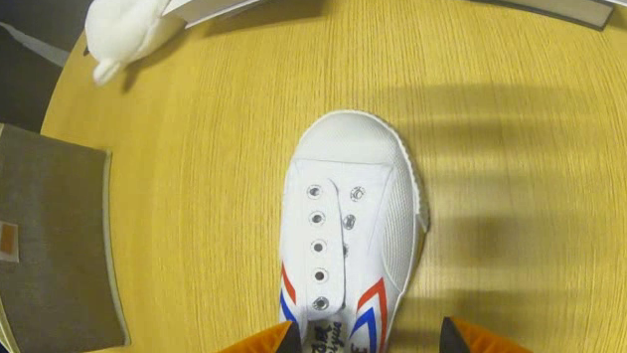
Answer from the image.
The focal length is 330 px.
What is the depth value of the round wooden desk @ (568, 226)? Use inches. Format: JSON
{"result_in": 6.5}

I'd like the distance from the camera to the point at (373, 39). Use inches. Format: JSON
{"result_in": 9.9}

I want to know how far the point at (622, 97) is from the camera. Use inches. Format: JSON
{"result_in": 6.3}

